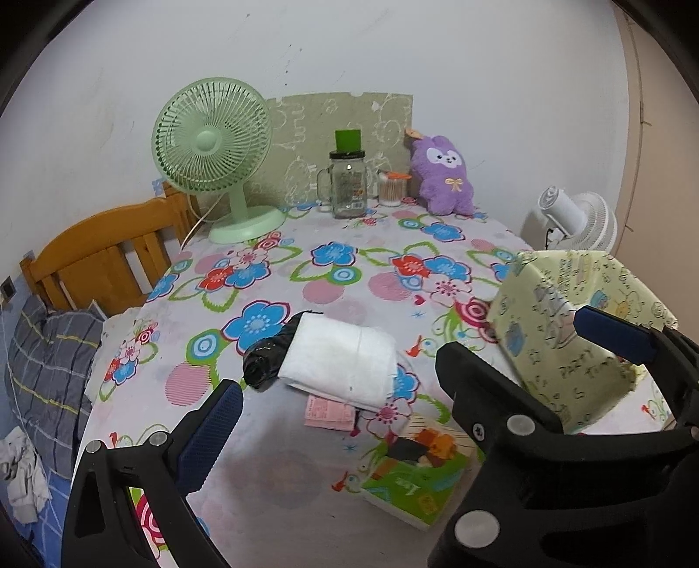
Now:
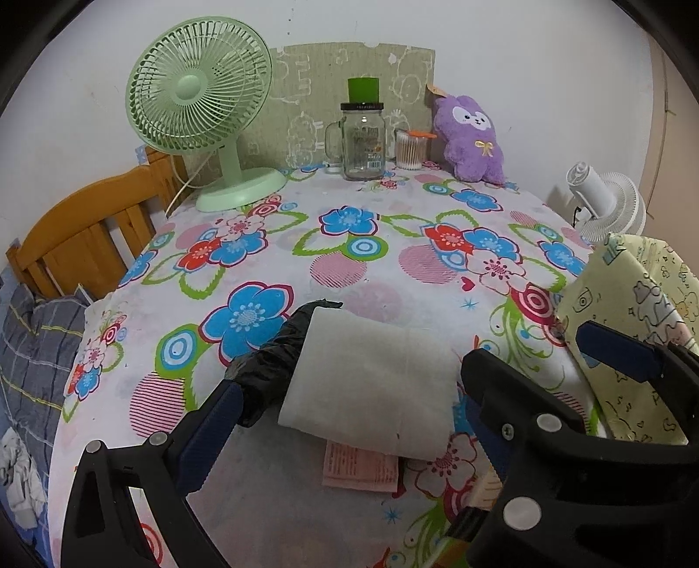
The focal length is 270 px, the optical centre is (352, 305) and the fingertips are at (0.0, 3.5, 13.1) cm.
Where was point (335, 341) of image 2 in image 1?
[315, 333]
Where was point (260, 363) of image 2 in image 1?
[265, 345]
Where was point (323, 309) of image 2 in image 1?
[309, 314]
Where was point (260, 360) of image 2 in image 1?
[265, 343]
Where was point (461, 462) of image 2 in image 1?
[399, 416]
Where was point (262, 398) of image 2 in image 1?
[268, 363]
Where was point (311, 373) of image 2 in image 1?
[298, 353]
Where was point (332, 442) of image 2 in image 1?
[311, 396]
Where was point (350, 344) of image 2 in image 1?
[326, 335]
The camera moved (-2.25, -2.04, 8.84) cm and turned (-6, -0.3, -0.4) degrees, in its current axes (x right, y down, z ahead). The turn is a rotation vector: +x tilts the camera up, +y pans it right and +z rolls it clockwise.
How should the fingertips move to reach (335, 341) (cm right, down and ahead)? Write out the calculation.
Match in image 1: (315, 333)
Lens distortion: small
With the camera's turn undone = (315, 333) rotated by (6, 0.3, 0.4) degrees = (317, 304)
Shift in y = 304 - 341 = -37 px
Pixels from centre = 304 - 305 = -1 px
Depth = (focal length * move down - pixels from centre * move ahead) / shift = (270 * (-2.04) - (-1) * 8.84) / (-37) = (-550.8 - (-8.84)) / (-37) = -541.96 / (-37) = 14.6 cm
Right of the camera = (x - centre x) * depth / focal length = (335 - 352) * 14.6 / 270 = -0.9 cm
Down from the camera = (y - centre y) * depth / focal length = (341 - 305) * 14.6 / 270 = 1.9 cm
From the fingertips = (right, down, depth) - fingertips = (-0.9, 1.9, 14.6) - (0.0, 3.5, 13.1) = (-0.9, -1.6, 1.5) cm
Is that point where the fingertips would close? no
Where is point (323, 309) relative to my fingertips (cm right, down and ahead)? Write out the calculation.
Match in image 1: (309, 314)
Lens distortion: small
With the camera's turn undone = (309, 314) rotated by (6, 0.3, 0.4) degrees = (310, 285)
Shift in y = 285 - 309 = -24 px
Pixels from centre = 285 - 305 = -20 px
Depth = (focal length * move down - pixels from centre * move ahead) / shift = (270 * (-2.04) - (-20) * 8.84) / (-24) = (-550.8 - (-176.8)) / (-24) = -374 / (-24) = 15.6 cm
Right of the camera = (x - centre x) * depth / focal length = (323 - 352) * 15.6 / 270 = -1.7 cm
Down from the camera = (y - centre y) * depth / focal length = (309 - 305) * 15.6 / 270 = 0.2 cm
From the fingertips = (right, down, depth) - fingertips = (-1.7, 0.2, 15.6) - (0.0, 3.5, 13.1) = (-1.7, -3.3, 2.5) cm
Is that point where the fingertips would close? no
